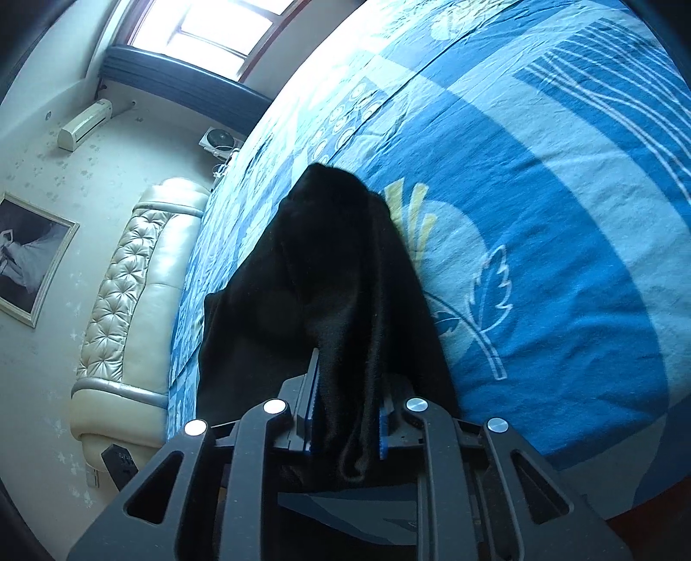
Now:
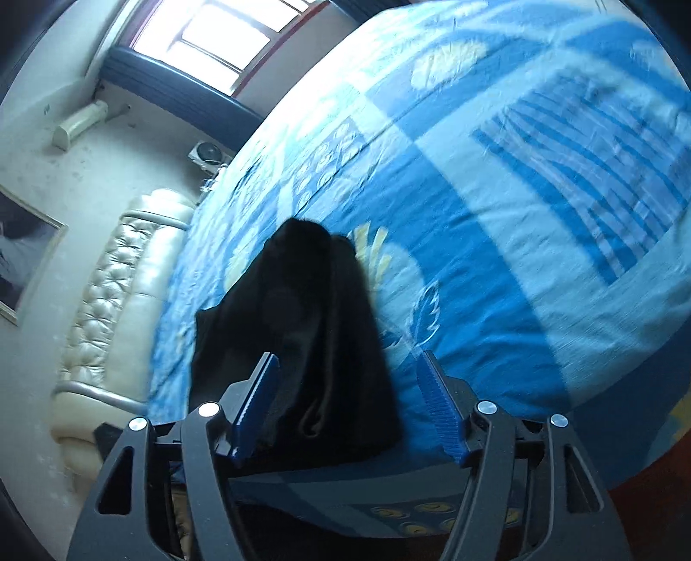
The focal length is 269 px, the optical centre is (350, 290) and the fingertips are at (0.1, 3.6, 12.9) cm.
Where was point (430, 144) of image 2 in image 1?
[468, 89]
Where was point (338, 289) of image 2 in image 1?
[381, 249]
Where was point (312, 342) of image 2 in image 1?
[350, 324]
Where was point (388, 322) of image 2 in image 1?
[441, 301]
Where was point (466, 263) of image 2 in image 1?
[541, 220]
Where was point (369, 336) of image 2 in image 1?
[422, 318]
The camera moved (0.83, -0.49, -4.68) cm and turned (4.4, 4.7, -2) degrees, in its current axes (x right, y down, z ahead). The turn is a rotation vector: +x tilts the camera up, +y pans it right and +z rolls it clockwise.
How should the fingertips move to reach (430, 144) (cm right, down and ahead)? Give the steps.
Match in image 1: (468, 89)
Lens distortion: too large to triangulate
Depth ~ 20.6 cm
Right of the camera ~ 7.2 cm
Down from the camera ~ -13.0 cm
From the fingertips = (right, down, depth) - fingertips = (7.2, -13.0, 20.6) - (0.1, 3.6, 12.9) = (7.1, -16.6, 7.7) cm
Between the fingers? no
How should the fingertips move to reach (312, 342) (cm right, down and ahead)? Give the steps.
Match in image 1: (350, 324)
Lens distortion: too large to triangulate
Depth ~ 17.7 cm
Right of the camera = (x - centre x) * depth / focal length = (312 - 350) * 17.7 / 269 = -2.5 cm
Down from the camera = (y - centre y) * depth / focal length = (342 - 290) * 17.7 / 269 = 3.4 cm
From the fingertips = (right, down, depth) - fingertips = (-2.5, 3.4, 17.7) - (0.1, 3.6, 12.9) = (-2.6, -0.2, 4.8) cm
Between the fingers? no
